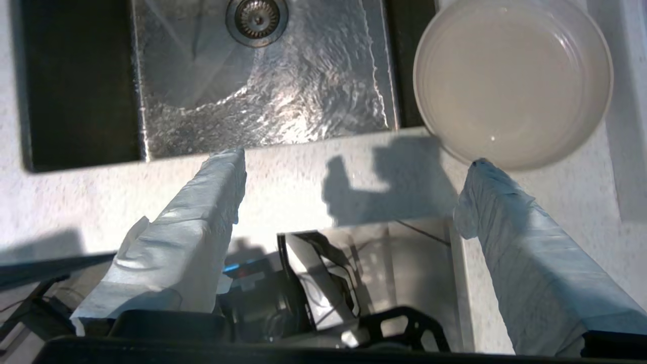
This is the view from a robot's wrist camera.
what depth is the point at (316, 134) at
57.5 cm

